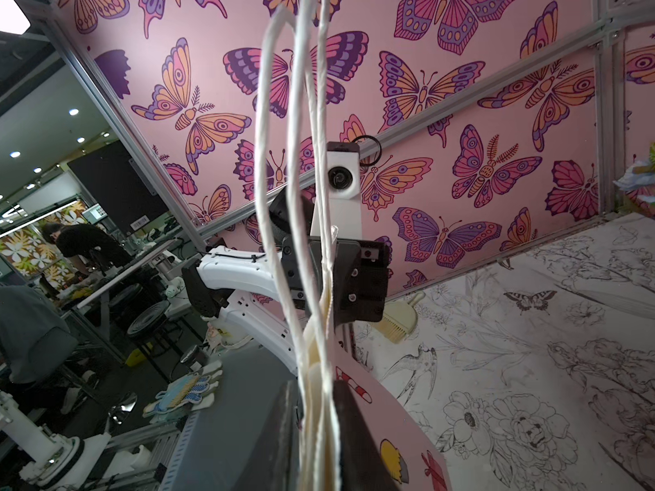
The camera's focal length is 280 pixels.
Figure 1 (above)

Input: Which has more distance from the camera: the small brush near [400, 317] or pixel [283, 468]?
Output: The small brush near [400, 317].
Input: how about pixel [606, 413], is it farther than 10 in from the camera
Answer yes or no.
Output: Yes.
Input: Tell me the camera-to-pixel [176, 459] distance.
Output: 26.6 in.
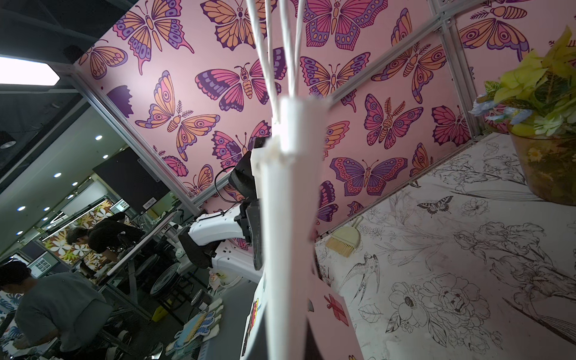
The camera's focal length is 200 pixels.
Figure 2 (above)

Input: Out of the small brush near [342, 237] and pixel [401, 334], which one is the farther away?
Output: The small brush near [342, 237].
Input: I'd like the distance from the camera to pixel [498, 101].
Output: 14.7 in.
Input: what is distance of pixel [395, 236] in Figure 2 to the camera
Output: 24.1 in.
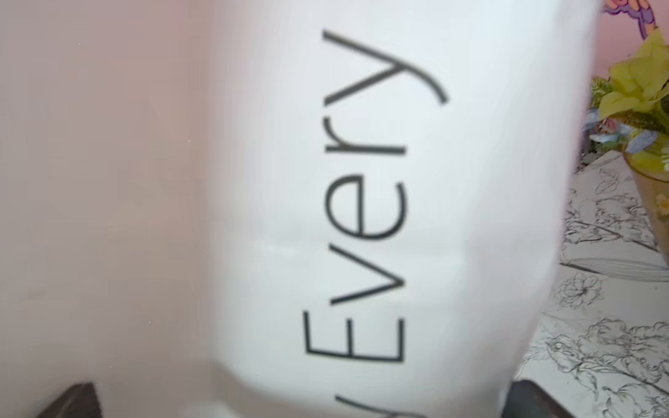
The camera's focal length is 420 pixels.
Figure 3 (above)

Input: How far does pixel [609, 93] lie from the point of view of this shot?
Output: 20.5 in.
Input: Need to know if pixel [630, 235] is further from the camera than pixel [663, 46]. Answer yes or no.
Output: Yes.
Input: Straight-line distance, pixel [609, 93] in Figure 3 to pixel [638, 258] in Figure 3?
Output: 9.8 in.
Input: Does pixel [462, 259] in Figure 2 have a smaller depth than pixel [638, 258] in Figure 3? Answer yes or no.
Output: Yes.
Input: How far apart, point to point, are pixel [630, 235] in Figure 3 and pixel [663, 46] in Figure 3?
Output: 10.6 in.
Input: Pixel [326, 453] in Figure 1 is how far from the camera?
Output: 2.9 in.
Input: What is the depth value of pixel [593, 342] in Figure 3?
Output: 23.2 in.
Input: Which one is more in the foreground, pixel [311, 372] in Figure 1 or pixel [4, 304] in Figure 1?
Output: Pixel [311, 372] in Figure 1.
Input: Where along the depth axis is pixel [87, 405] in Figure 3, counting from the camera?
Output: 3.6 in.
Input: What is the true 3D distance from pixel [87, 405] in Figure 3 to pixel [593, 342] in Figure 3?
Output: 25.1 in.
